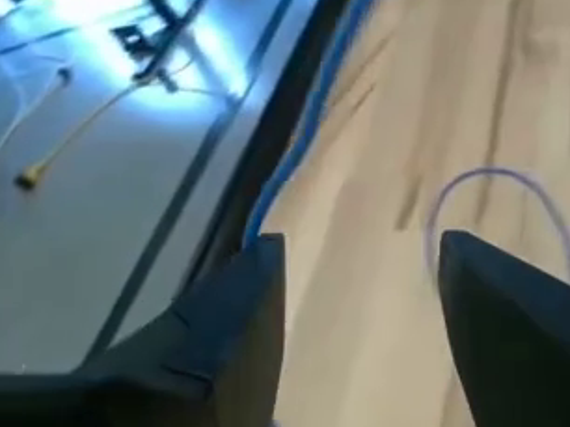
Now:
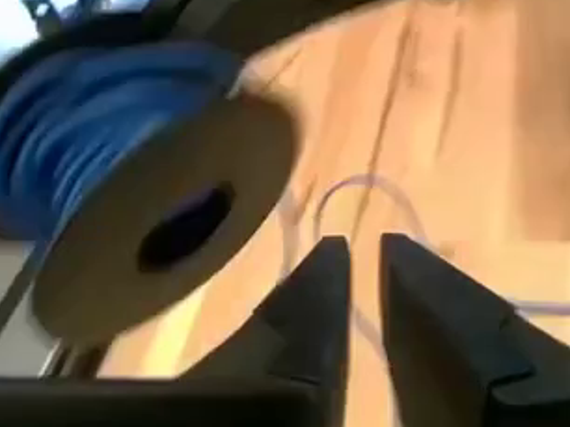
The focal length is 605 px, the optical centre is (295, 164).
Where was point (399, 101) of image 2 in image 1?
[516, 79]
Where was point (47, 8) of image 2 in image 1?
[137, 37]
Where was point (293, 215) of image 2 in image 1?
[396, 221]
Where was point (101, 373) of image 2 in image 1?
hidden
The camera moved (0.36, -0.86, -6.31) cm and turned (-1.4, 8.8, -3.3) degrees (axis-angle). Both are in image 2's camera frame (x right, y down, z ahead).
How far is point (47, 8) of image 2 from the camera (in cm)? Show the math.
In image 1: (137, 37)
Lens distortion: small
With the camera's turn undone = (137, 37) rotated by (1.4, -8.8, 3.3) degrees = (40, 2)
Disparity in x = 40 - 47 = -7 px, too small to triangulate
Depth by eye ~ 287.5 cm
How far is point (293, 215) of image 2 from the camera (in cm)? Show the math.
In image 1: (396, 221)
Lens distortion: small
With the camera's turn undone = (396, 221) rotated by (1.4, -8.8, 3.3) degrees = (299, 208)
Disparity in y = 208 - 215 = -7 px, too small to triangulate
Depth by eye ~ 40.3 cm
